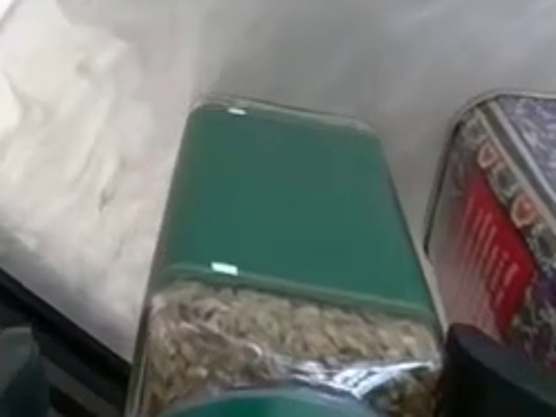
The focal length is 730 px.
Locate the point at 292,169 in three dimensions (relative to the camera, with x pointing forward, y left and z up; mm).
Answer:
(132, -2, 7)

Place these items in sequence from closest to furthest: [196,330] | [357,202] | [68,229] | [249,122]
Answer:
[196,330]
[357,202]
[249,122]
[68,229]

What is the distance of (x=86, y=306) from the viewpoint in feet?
0.626

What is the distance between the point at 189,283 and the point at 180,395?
15mm

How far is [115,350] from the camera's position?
19.8 cm

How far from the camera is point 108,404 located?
190 millimetres

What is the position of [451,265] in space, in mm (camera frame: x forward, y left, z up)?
(157, -35, -12)

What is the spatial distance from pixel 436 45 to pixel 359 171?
0.040 metres

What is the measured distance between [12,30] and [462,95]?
10.0cm

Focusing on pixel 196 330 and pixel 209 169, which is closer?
pixel 196 330

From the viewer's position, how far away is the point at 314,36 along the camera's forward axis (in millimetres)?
160

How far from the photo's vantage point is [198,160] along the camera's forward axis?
0.131 metres

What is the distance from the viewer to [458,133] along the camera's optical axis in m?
0.163

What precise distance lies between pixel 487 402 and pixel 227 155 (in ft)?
0.208

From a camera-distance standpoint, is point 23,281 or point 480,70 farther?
point 23,281

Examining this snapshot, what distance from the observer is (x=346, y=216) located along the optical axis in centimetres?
12.0

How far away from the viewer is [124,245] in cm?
18.3

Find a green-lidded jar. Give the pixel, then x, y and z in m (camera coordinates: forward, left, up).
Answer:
(283, 368), at (0.087, 0.000, -0.019)
